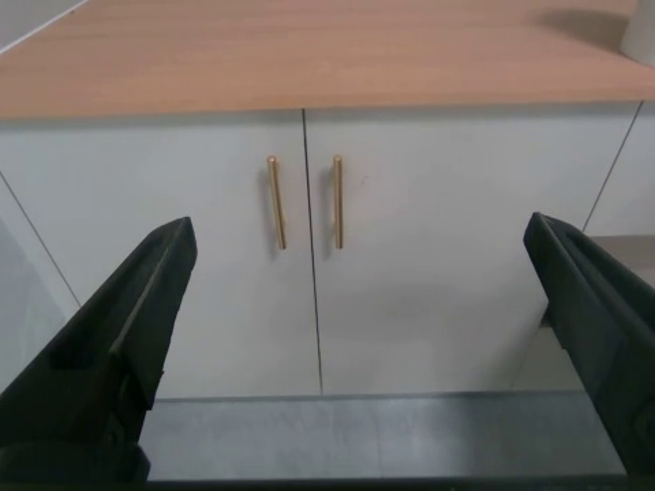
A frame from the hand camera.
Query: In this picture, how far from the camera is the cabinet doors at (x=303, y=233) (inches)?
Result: around 25.1 in
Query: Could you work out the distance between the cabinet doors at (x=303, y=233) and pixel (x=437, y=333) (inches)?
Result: around 13.5 in
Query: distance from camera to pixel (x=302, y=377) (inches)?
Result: around 35.7 in
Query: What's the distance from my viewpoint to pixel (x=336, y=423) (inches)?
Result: around 39.9 in
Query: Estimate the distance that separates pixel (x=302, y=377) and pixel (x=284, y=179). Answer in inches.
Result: around 19.1 in
